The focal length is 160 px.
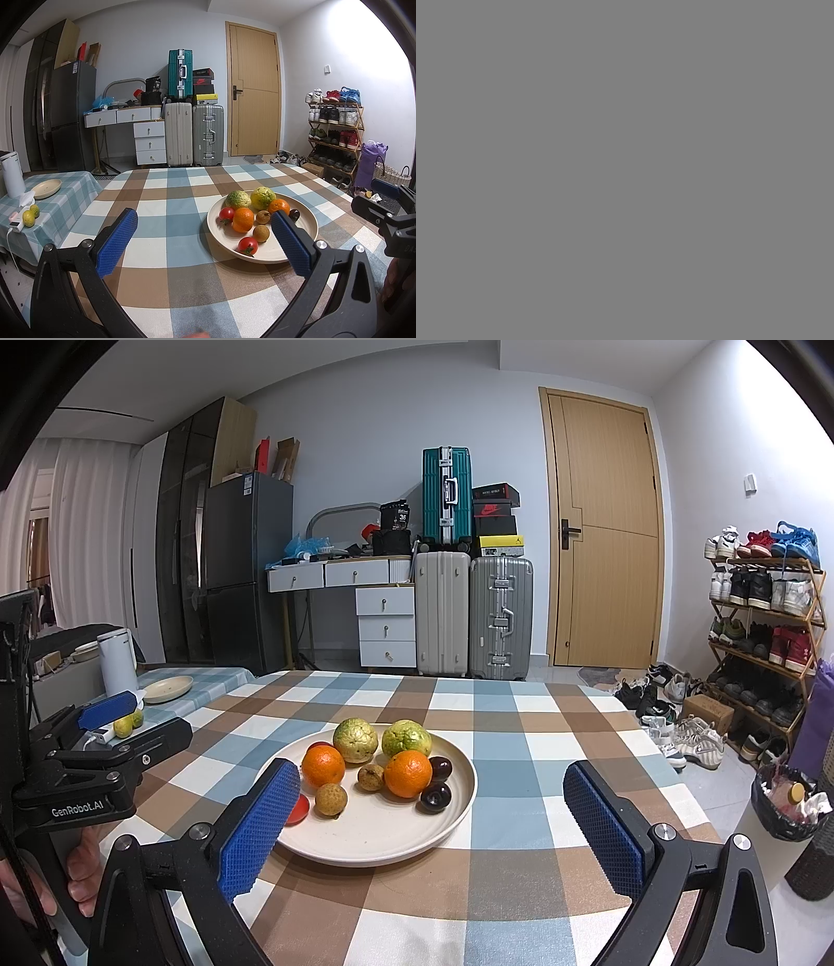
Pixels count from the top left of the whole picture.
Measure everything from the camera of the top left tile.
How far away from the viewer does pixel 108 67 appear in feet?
5.538

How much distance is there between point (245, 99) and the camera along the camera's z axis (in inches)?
87.51

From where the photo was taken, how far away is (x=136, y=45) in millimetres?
1676

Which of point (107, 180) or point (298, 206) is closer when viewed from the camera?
point (298, 206)

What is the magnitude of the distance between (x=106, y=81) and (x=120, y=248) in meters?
2.461

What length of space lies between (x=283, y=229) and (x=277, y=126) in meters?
2.719

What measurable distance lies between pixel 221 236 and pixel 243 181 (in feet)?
0.811

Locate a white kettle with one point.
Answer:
[12, 174]

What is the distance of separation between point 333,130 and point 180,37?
2.332 metres

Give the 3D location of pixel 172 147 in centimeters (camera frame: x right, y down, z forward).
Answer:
(-35.4, -16.6, 174.4)

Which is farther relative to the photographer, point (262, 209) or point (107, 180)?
point (107, 180)

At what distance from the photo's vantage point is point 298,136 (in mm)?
2123

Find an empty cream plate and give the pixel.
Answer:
(47, 189)

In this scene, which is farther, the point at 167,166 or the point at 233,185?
the point at 167,166

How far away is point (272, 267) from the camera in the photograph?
17.2 centimetres

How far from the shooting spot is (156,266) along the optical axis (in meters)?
0.181

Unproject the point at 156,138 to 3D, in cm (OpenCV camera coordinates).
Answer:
(-52.1, -26.1, 168.9)

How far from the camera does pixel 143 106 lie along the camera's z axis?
5.390 ft

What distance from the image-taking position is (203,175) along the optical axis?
0.510 metres
